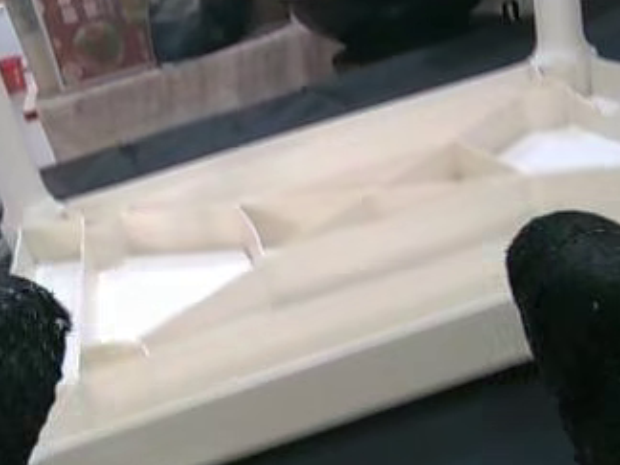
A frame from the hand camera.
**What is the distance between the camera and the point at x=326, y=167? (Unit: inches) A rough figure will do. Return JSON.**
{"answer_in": 24}

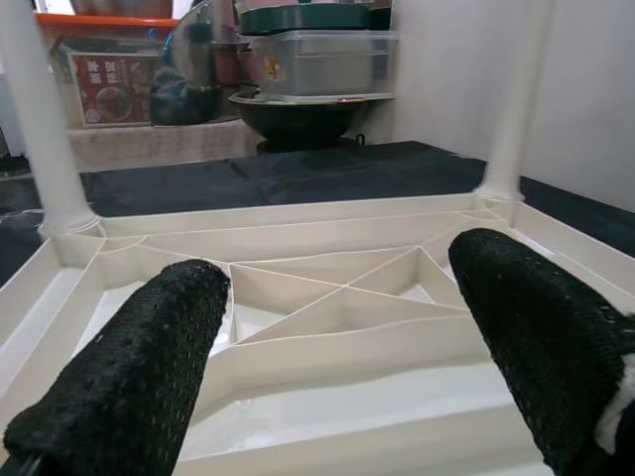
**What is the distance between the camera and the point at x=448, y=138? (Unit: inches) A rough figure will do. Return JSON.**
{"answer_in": 33}

